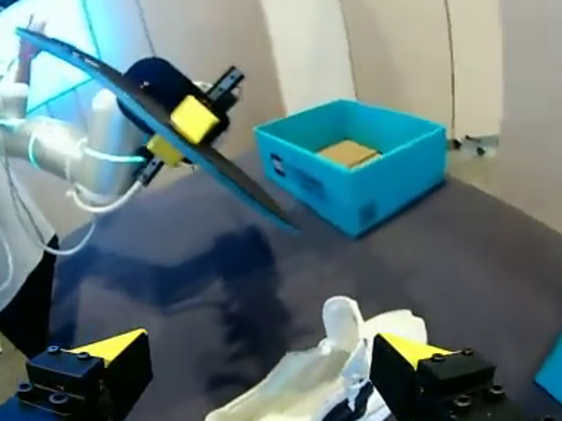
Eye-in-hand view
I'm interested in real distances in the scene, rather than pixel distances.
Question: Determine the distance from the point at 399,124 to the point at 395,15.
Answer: Approximately 1666 millimetres.

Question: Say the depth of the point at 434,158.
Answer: Approximately 608 millimetres.

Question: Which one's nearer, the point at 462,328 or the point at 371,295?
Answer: The point at 462,328.

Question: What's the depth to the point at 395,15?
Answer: Approximately 1776 millimetres.

